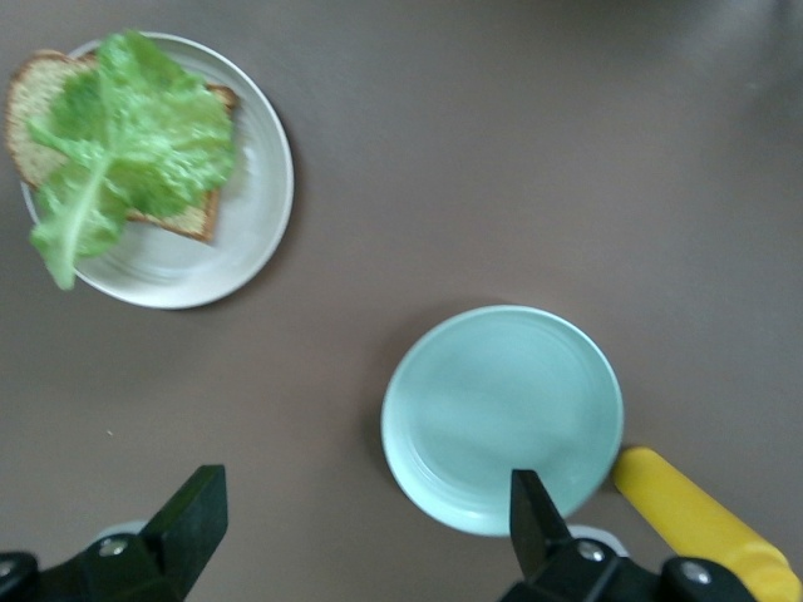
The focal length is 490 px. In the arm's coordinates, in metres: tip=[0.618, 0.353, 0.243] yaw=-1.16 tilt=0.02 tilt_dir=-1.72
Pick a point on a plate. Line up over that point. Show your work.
Plate: pixel (503, 389)
Where the gripper would land: (383, 336)
Error right in the image ≈ 0.102 m
Error up in the image ≈ -0.046 m
Image right, in the arm's axes = (cos(yaw), sin(yaw)) = (cos(-1.16), sin(-1.16)) = (0.399, -0.917)
Image up, in the arm's axes = (-sin(yaw), cos(yaw)) = (0.917, 0.399)
Move = error right · image right + error up · image up = 0.102 · (0.399, -0.917) + (-0.046) · (0.917, 0.399) = (-0.001, -0.112) m
Target = tip + move = (0.618, 0.353) + (-0.001, -0.112) = (0.617, 0.241) m
Distance to move = √((-0.001)² + (-0.112)²) = 0.112 m
Lined up to begin with (within 0.02 m)? 0.112 ≥ 0.02, so no
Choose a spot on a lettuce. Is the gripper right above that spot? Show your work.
Lettuce: pixel (141, 131)
Where the gripper would land: (383, 336)
Error right in the image ≈ -0.162 m
Error up in the image ≈ 0.158 m
Image right, in the arm's axes = (cos(yaw), sin(yaw)) = (cos(-1.16), sin(-1.16)) = (0.399, -0.917)
Image up, in the arm's axes = (-sin(yaw), cos(yaw)) = (0.917, 0.399)
Move = error right · image right + error up · image up = -0.162 · (0.399, -0.917) + 0.158 · (0.917, 0.399) = (0.080, 0.212) m
Target = tip + move = (0.618, 0.353) + (0.080, 0.212) = (0.698, 0.565) m
Distance to move = √(0.080² + 0.212²) = 0.227 m
Lined up (within 0.02 m)? 0.227 ≥ 0.02, so no
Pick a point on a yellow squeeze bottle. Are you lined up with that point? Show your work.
Yellow squeeze bottle: pixel (686, 517)
Where the gripper would land: (383, 336)
Error right in the image ≈ 0.216 m
Error up in the image ≈ -0.117 m
Image right, in the arm's axes = (cos(yaw), sin(yaw)) = (cos(-1.16), sin(-1.16)) = (0.399, -0.917)
Image up, in the arm's axes = (-sin(yaw), cos(yaw)) = (0.917, 0.399)
Move = error right · image right + error up · image up = 0.216 · (0.399, -0.917) + (-0.117) · (0.917, 0.399) = (-0.021, -0.245) m
Target = tip + move = (0.618, 0.353) + (-0.021, -0.245) = (0.597, 0.108) m
Distance to move = √((-0.021)² + (-0.245)²) = 0.246 m
Lined up (within 0.02 m)? 0.246 ≥ 0.02, so no
